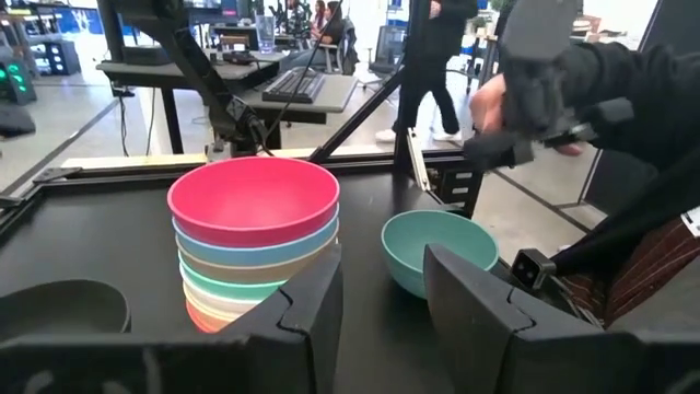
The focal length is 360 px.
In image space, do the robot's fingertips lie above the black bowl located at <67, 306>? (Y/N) Y.
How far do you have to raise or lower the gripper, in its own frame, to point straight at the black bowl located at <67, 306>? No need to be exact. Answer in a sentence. Move 18 cm down.
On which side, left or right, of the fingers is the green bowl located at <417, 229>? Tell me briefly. From what I can see, right.
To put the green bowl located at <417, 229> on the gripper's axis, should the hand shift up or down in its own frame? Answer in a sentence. Go down.
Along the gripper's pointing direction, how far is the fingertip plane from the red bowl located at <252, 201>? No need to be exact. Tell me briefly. Approx. 26 cm.
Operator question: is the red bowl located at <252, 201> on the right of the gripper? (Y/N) N
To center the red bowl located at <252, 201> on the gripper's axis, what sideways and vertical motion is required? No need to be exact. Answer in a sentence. It's 12 cm left and 8 cm down in the gripper's frame.
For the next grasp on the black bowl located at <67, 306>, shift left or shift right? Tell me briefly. Should be left.
